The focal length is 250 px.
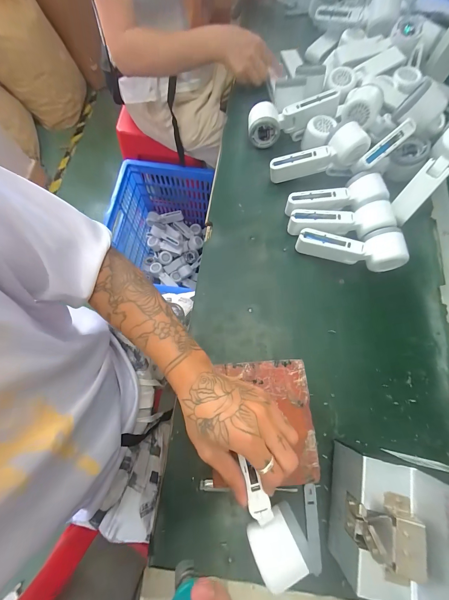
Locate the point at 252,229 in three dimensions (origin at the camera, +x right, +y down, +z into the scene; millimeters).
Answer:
(50, -126, 451)

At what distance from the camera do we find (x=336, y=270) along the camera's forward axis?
43.1 centimetres

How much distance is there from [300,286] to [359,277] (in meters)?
0.100

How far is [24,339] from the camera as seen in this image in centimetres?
24.3

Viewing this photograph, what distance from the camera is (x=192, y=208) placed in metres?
1.069

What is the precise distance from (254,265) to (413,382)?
0.977 feet

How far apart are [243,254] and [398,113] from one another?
1.170ft

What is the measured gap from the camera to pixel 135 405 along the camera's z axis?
1.603 feet

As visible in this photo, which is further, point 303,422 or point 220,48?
point 220,48

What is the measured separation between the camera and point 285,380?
0.338m

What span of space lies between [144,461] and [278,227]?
51.3cm

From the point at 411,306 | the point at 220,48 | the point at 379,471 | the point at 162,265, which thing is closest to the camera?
the point at 379,471

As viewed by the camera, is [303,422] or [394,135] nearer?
[303,422]

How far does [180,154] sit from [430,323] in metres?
0.880

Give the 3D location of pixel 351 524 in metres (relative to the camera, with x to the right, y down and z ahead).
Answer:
(0.137, 0.242, 0.272)

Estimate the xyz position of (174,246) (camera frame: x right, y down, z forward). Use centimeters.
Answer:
(-21.6, -23.2, 110.0)

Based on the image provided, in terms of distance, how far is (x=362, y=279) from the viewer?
42.3 cm

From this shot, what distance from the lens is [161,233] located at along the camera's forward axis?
1102 mm

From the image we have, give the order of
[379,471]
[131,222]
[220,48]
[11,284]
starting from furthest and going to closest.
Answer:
1. [131,222]
2. [220,48]
3. [379,471]
4. [11,284]

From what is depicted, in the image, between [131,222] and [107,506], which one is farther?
[131,222]

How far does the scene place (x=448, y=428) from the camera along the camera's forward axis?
1.151 ft

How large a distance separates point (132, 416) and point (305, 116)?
651 mm

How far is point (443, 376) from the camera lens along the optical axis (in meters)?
0.373
